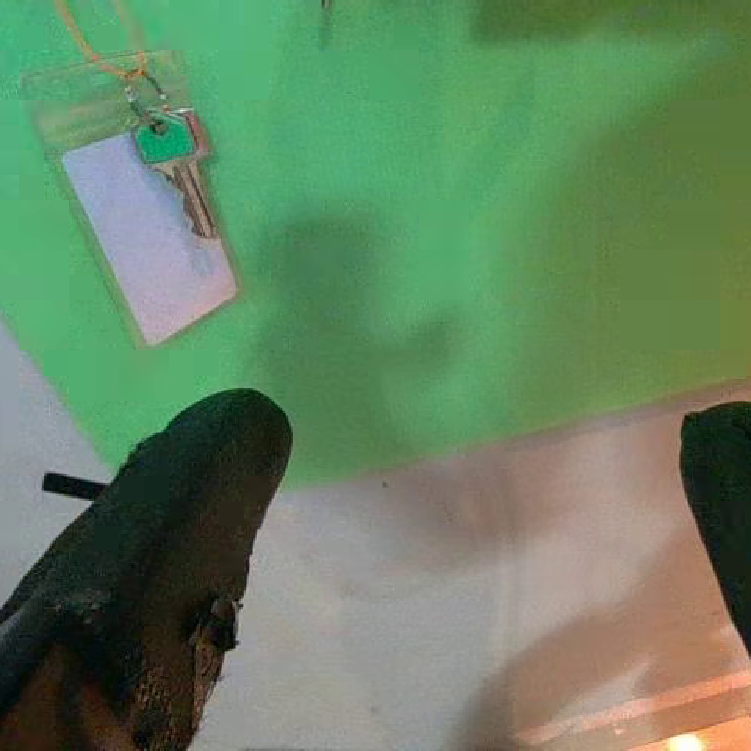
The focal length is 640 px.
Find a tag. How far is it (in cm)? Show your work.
Location: (174, 274)
Edges: (110, 138), (196, 319)
Span in pixels = √((196 − 110)² + (319 − 138)²) = 200 px
Actual span ≈ 7.5 cm
Depth = focal length × actual span ÷ span in pixels = 640 × 7.5 ÷ 200 = 24.0 cm
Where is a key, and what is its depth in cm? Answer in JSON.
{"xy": [171, 149], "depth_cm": 23.1}
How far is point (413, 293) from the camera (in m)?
0.317
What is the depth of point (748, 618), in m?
0.080
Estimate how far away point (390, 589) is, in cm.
48.7
